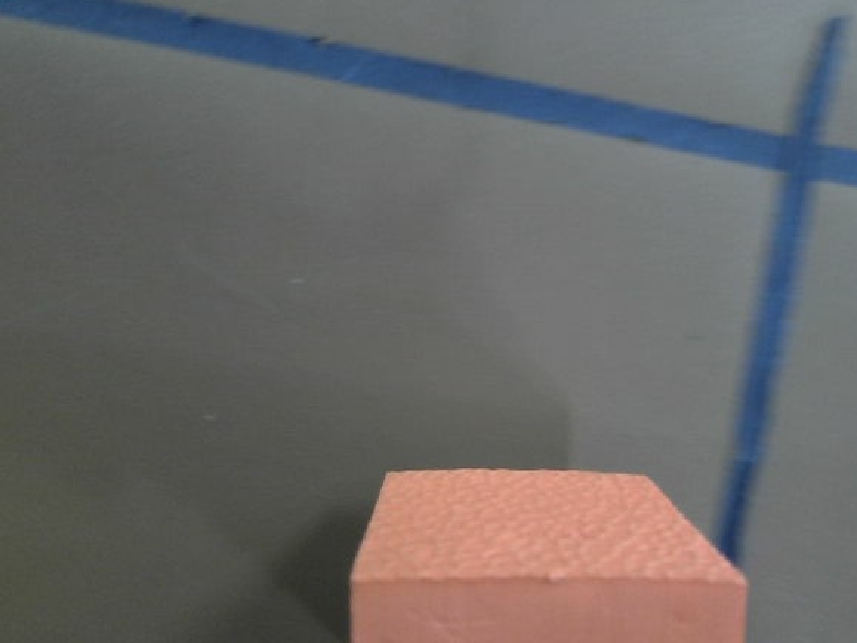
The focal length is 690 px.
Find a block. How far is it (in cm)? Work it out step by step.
Position in the image: (471, 554)
Edges: (357, 556), (721, 556)
Size in the image = 721 - 357 = 364 px
Physical size: about 5.7 cm
Depth = focal length * physical size / size in the image = 690 * 5.7 / 364 = 10.8 cm
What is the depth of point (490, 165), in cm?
18.2
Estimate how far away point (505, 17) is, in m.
0.182
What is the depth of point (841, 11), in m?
0.191
